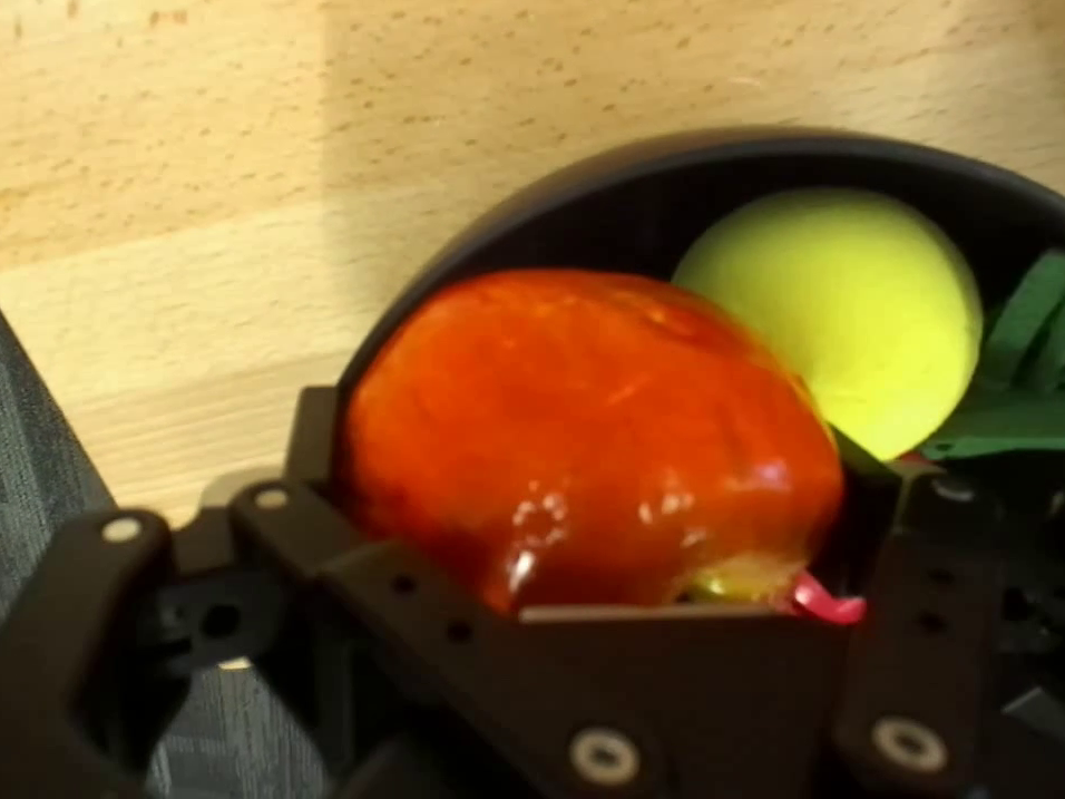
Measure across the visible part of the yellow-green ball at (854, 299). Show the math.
Actual size: about 5.1 cm
Opposite edges: (750, 204), (961, 396)
Size in pixels = sqrt((961 - 750)^2 + (396 - 204)^2) = 285 px
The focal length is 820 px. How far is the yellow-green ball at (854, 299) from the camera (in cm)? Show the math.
Distance from the camera = focal length * actual size / size in pixels = 820 * 5.1 / 285 = 14.7 cm
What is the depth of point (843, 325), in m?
0.144
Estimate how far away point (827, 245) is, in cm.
14.7
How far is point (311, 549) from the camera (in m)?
0.104
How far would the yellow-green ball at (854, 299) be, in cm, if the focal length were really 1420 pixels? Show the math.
Distance from the camera = focal length * actual size / size in pixels = 1420 * 5.1 / 285 = 25.4 cm
